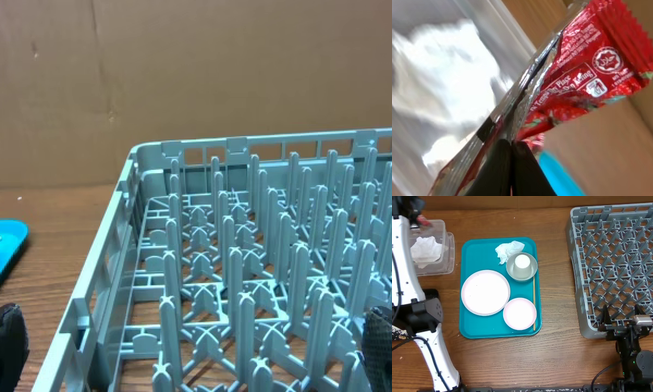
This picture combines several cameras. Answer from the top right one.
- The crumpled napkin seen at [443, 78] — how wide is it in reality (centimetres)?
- Close to 13.7 cm.
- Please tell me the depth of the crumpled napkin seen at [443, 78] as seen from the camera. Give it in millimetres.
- Estimated at 358 mm.
